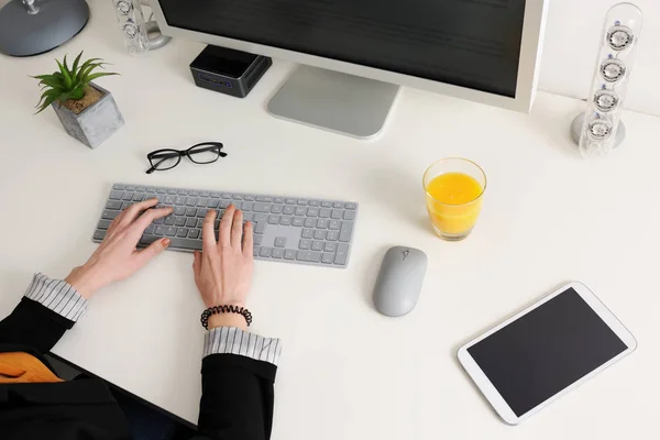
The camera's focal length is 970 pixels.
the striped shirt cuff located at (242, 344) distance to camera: 1.4 meters
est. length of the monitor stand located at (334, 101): 0.2 meters
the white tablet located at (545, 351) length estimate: 0.2 meters
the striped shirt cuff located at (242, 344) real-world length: 0.1 meters
